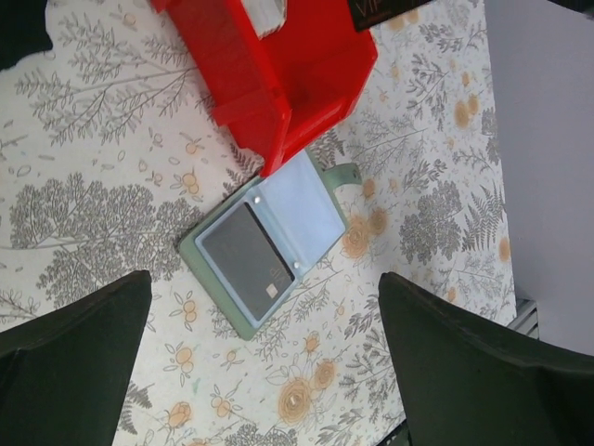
Prompt: Okay, how far behind the open card holder at 265,243 does pixel 481,114 sit?
Response: About 11.0 inches

Prompt: Range to pixel 288,137?
Response: About 12.0 inches

Prompt: Depth of pixel 20,91 from the viewer?
Response: About 8.9 inches

Prompt: Okay, pixel 236,301 versus pixel 387,407: which one's closer to the camera?
Response: Pixel 236,301

Prompt: Please compute the straight-line distance between pixel 387,407 and pixel 288,137.
Response: About 13.1 inches

Prompt: What's the distance from my viewpoint to pixel 261,390?
Response: About 13.4 inches

Prompt: Where along the depth axis is pixel 210,335, counting from the camera?
Response: About 12.2 inches

